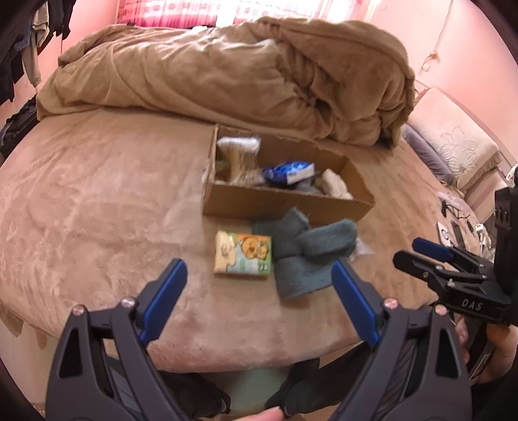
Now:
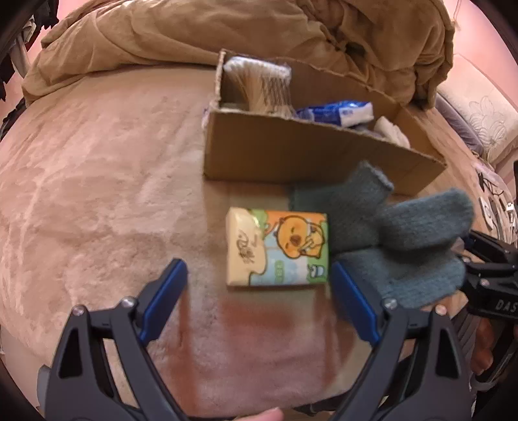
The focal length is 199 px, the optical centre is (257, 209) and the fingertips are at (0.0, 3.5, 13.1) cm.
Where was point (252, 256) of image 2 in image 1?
[228, 256]
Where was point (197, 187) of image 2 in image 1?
[198, 218]
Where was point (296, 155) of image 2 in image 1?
[255, 204]
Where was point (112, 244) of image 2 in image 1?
[147, 247]
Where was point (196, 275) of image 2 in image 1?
[197, 267]
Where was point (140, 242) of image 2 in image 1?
[166, 247]
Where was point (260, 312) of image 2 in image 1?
[233, 289]
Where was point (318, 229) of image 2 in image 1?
[265, 244]
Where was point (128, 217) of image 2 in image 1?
[158, 233]
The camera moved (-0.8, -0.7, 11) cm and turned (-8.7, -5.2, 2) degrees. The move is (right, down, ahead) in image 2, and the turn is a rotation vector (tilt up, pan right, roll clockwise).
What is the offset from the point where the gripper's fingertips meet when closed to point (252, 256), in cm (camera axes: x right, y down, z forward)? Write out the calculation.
In image 1: (228, 256)
Lens distortion: small
Corrected for the turn = (228, 256) rotated by (8.7, 5.2, -2) degrees = (248, 225)
Shift in y = 225 − 256 = -31 px
Pixels from centre = 225 − 209 = 16 px
Depth = (focal length × move down − pixels from centre × move ahead) ÷ shift = (199 × (-0.7) − 16 × 11) ÷ (-31) = (-139.3 − 176) ÷ (-31) = -315.3 ÷ (-31) = 10.2 cm
Right of the camera = (x − centre x) × depth ÷ focal length = (252 − 257) × 10.2 ÷ 199 = -0.3 cm
Down from the camera = (y − centre y) × depth ÷ focal length = (256 − 209) × 10.2 ÷ 199 = 2.4 cm
From the fingertips = (right, down, depth) − fingertips = (-0.3, 2.4, 10.2) − (0.0, 3.5, 13.1) = (-0.3, -1.1, -2.9) cm
Between the fingers? maybe
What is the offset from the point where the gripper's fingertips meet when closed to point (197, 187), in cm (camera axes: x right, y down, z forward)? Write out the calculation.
In image 1: (198, 218)
Lens distortion: too large to triangulate
Depth by eye ≈ 14.6 cm
Right of the camera ≈ -4.6 cm
Down from the camera ≈ -1.7 cm
From the fingertips = (right, down, depth) − fingertips = (-4.6, -1.7, 14.6) − (0.0, 3.5, 13.1) = (-4.6, -5.2, 1.5) cm
Between the fingers? no
